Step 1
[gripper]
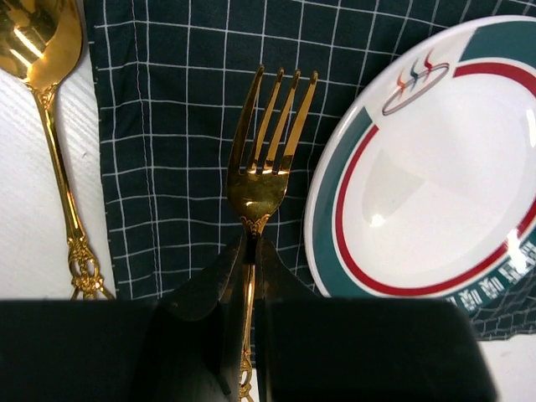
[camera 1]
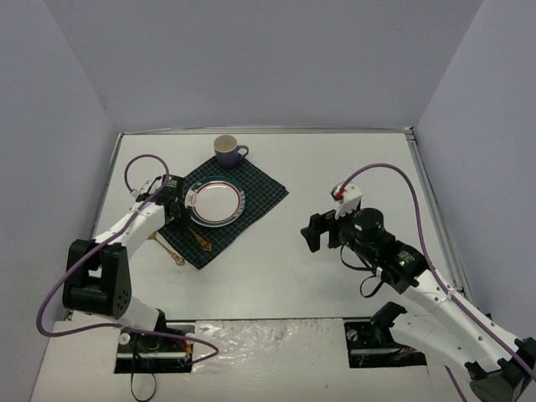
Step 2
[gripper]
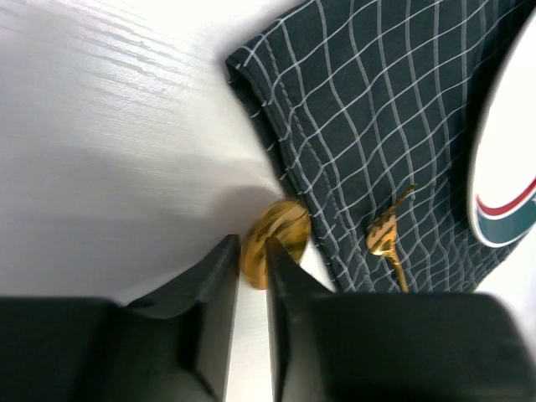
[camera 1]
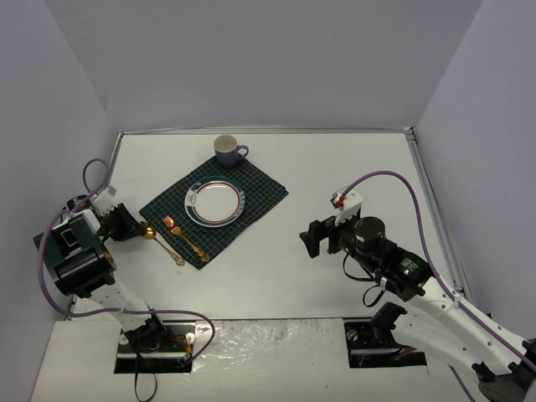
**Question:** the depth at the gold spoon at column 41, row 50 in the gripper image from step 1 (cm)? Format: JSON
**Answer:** {"value_cm": 12.4}

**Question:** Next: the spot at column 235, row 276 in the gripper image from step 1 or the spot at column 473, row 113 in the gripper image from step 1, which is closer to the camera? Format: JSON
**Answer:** {"value": "spot at column 235, row 276 in the gripper image from step 1"}

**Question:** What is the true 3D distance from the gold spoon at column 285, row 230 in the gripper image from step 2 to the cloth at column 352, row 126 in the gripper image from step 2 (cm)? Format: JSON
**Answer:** {"value_cm": 5.9}

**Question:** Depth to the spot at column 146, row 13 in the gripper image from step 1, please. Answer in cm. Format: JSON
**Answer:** {"value_cm": 13.4}

